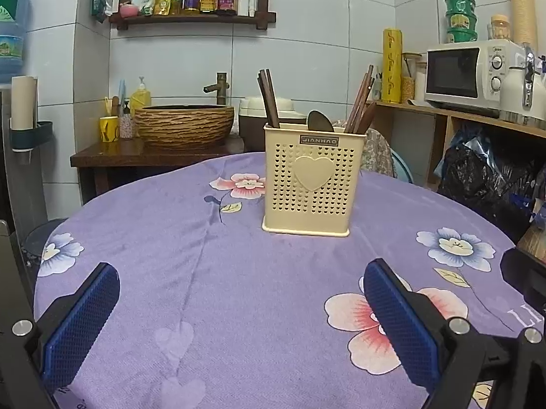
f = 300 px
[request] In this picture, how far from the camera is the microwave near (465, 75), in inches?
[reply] ~33.2 inches.
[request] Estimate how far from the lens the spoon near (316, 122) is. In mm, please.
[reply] ~446 millimetres.
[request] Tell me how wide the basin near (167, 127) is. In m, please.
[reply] ~0.147 metres.
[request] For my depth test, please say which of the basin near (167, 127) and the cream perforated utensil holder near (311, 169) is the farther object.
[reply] The basin.
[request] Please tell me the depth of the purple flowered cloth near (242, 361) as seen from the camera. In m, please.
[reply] ~0.215 metres.
